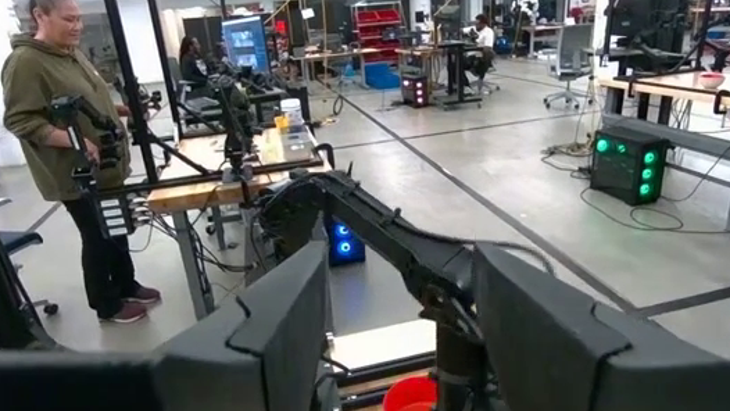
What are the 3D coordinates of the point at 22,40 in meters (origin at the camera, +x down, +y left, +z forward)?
(-0.675, 1.405, 1.802)

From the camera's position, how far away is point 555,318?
2.77 inches

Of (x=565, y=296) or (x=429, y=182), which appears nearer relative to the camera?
(x=565, y=296)

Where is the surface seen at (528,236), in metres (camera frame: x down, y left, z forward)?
(0.204, -1.080, 3.003)

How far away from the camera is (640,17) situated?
3495 millimetres

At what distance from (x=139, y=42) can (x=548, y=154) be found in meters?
4.184

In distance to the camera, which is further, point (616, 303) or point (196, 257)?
point (616, 303)

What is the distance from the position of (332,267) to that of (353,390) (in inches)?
82.32

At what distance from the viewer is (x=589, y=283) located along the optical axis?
248.9 centimetres

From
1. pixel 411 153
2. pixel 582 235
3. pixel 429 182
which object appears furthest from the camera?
pixel 411 153

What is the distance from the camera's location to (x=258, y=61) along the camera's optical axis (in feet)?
10.114

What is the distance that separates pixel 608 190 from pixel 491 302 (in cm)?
387.5

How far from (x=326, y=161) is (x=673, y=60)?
9.681 ft

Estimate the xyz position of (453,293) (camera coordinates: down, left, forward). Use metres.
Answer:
(0.088, -0.088, 0.456)

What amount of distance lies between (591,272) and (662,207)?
3.641 ft

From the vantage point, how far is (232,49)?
3.248 metres

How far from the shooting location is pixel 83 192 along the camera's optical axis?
1.869 metres

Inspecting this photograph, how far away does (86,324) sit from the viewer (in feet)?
7.789

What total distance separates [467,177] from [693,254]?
1861 millimetres

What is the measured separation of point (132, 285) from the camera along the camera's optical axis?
2390mm

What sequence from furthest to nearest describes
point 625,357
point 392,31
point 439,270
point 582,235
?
point 392,31 > point 582,235 > point 439,270 > point 625,357

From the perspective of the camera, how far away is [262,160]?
2138 mm

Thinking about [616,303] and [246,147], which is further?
[616,303]
